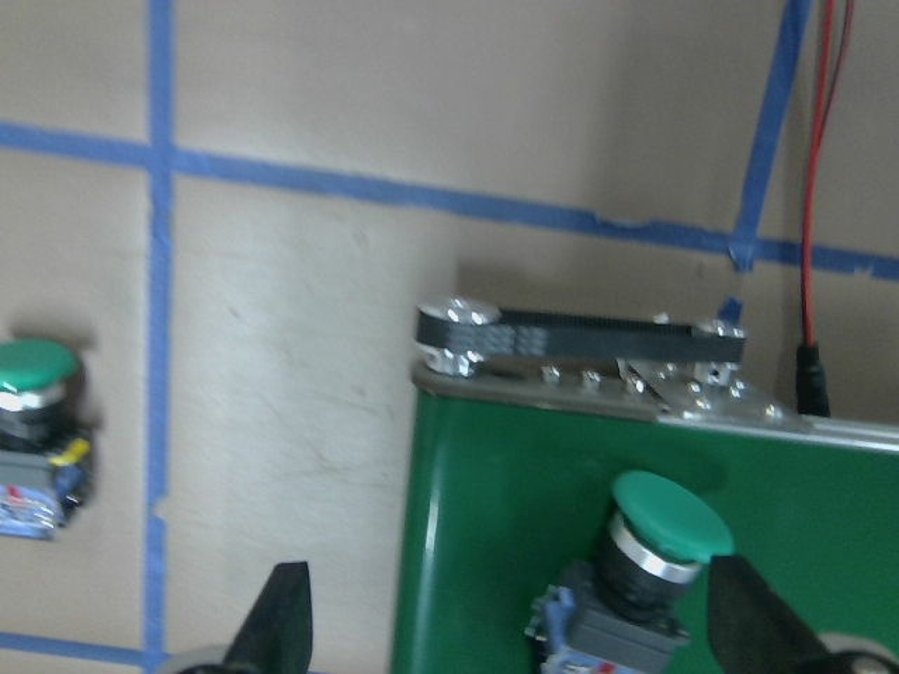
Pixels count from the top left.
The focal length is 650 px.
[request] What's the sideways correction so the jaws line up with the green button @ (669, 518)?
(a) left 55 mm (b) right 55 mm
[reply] b
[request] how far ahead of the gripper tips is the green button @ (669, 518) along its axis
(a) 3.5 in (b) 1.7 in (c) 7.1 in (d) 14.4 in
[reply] b
